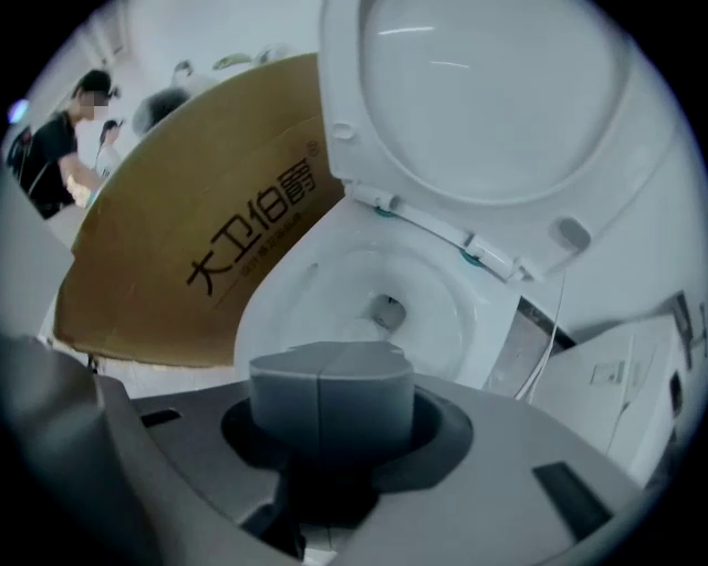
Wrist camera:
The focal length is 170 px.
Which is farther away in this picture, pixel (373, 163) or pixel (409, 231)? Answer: pixel (409, 231)
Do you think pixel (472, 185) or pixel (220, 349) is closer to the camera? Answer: pixel (472, 185)
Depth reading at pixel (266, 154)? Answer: 22.7 cm
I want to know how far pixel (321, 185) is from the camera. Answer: 36.1 cm
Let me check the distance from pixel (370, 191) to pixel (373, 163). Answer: 4.9 cm
